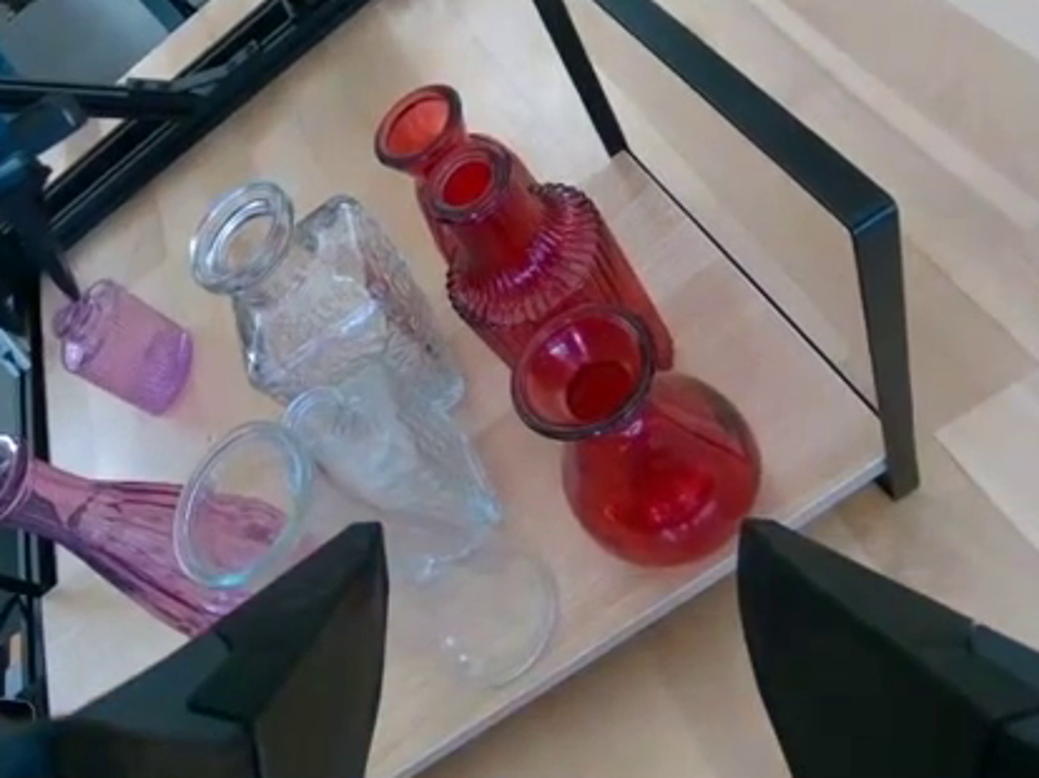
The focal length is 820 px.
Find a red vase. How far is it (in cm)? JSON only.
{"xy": [658, 458], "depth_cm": 26.0}
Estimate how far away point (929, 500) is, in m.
0.32
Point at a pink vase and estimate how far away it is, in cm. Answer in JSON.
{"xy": [106, 520], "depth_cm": 30.4}
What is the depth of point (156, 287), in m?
0.63
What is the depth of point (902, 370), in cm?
23.1
